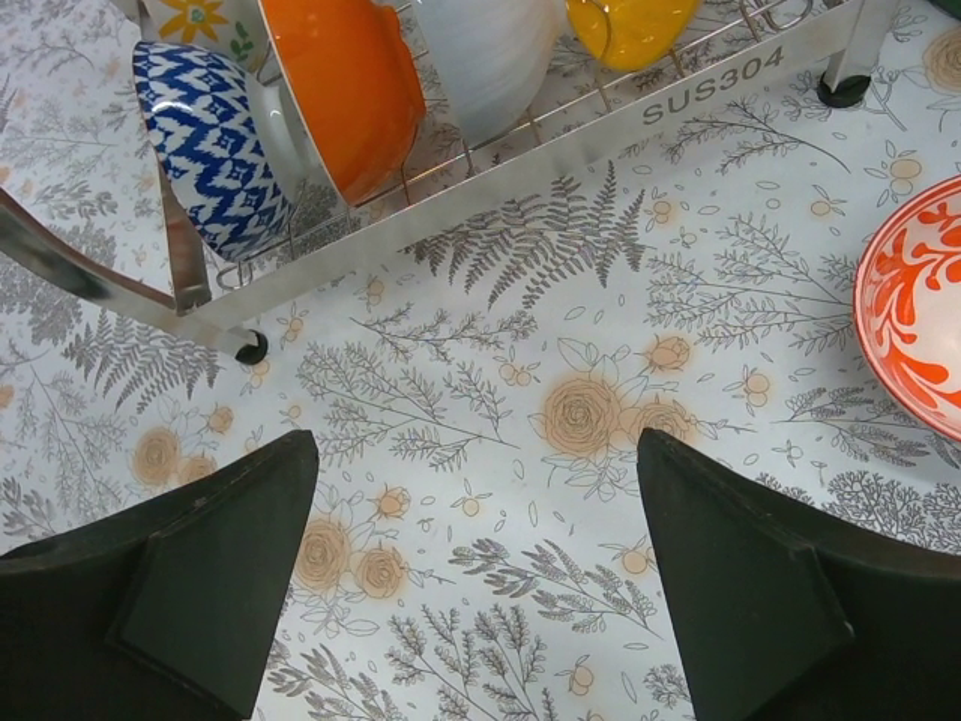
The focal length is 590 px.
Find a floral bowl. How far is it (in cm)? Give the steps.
Location: (218, 134)
Edges: (161, 160), (282, 119)
Size in the image = sqrt((282 - 161)^2 + (160 - 119)^2) = 128 px
True size ≈ 6.3 cm
Distance from the camera = focal length * true size / size in the image = 590 * 6.3 / 128 = 29.0 cm
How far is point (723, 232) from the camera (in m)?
0.313
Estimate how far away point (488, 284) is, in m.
0.350
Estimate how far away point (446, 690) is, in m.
0.302
